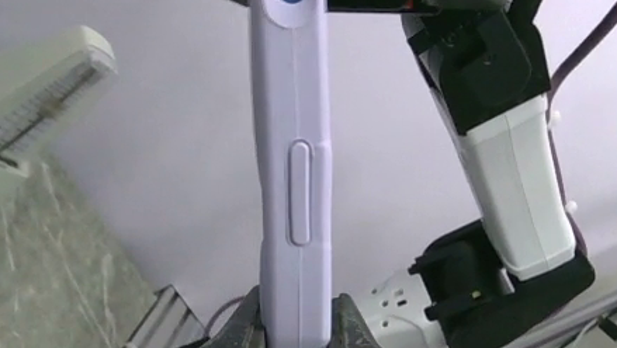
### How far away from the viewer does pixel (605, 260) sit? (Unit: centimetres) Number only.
84.3

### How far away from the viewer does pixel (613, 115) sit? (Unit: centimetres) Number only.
78.5

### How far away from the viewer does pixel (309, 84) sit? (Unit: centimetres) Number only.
10.3

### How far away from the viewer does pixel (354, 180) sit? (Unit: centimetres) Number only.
76.9

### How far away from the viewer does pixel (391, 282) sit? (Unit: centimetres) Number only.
51.7

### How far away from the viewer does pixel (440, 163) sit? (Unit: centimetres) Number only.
76.1

